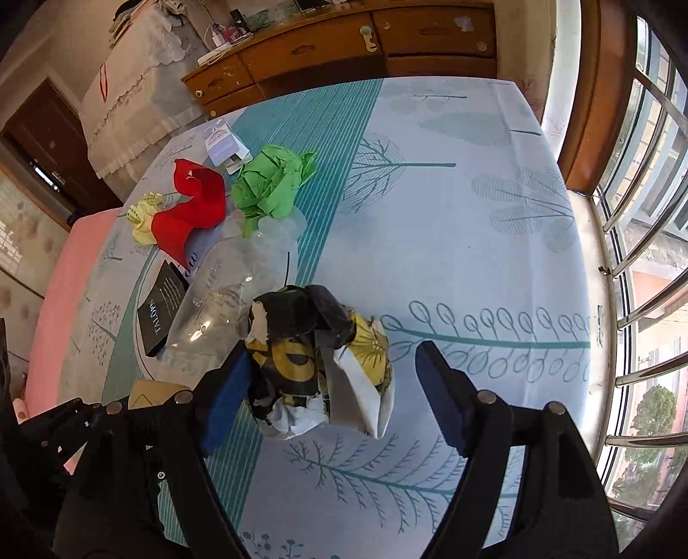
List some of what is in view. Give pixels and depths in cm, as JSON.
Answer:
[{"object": "crumpled black-and-gold wrapper", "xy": [318, 365], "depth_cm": 10.1}]

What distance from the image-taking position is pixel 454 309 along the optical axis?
135 mm

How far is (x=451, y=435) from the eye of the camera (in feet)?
0.225

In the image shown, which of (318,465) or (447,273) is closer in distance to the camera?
(318,465)

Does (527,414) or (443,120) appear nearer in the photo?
(527,414)

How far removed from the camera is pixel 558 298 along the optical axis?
0.375 ft

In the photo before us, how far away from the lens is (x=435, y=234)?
0.521 feet

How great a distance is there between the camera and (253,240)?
0.518ft

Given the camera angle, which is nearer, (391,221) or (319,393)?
(319,393)

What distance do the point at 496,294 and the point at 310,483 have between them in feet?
0.492

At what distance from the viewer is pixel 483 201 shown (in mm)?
158

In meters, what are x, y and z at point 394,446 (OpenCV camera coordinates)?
(0.029, 0.090, 0.112)

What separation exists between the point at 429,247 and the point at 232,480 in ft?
0.653

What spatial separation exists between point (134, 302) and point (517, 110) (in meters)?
0.461

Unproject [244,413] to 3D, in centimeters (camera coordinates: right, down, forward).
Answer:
(-5.9, 8.9, 14.3)

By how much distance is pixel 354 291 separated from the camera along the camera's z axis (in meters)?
0.159

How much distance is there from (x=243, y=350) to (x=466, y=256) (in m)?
0.131
